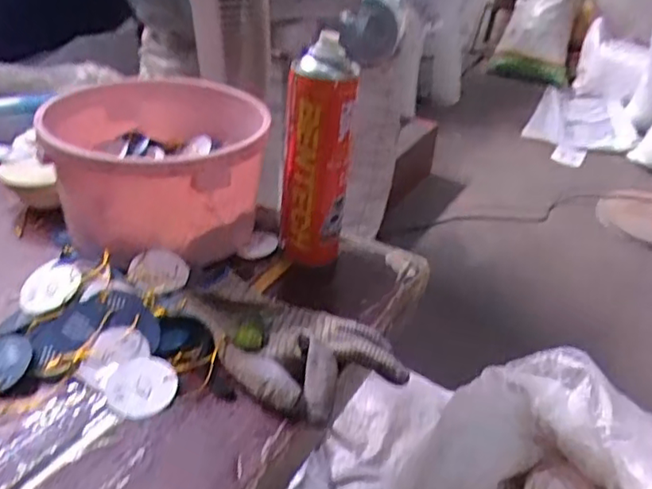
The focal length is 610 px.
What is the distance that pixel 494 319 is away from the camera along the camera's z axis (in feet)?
6.029

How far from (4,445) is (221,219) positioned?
25.9 cm

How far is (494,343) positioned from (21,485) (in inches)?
63.99

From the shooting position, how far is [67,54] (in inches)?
77.78

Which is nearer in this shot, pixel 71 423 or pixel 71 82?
pixel 71 423

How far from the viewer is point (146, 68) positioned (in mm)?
1443

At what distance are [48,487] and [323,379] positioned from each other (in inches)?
8.01

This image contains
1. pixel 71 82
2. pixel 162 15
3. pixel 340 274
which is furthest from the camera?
pixel 71 82

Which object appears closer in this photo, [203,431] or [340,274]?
[203,431]

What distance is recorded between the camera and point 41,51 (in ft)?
6.562

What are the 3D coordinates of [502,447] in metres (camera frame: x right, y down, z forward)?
(0.201, 0.231, 0.699)

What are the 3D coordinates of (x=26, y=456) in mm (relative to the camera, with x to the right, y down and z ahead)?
(-206, 146, 423)

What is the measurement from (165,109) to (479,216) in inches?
50.22

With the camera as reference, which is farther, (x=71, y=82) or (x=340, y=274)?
(x=71, y=82)

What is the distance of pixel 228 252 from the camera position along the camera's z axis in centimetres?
63.2

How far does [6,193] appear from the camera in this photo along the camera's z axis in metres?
0.679

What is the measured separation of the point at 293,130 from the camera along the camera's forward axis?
576mm

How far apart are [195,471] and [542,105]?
188.5 centimetres

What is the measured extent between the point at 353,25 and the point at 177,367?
964 millimetres

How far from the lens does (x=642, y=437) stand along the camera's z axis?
2.098 feet

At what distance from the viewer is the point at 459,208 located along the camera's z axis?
1.777 meters

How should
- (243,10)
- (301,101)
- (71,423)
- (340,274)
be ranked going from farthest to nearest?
(243,10)
(340,274)
(301,101)
(71,423)

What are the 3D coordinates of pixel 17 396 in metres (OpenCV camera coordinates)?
(-0.232, 0.114, 0.461)
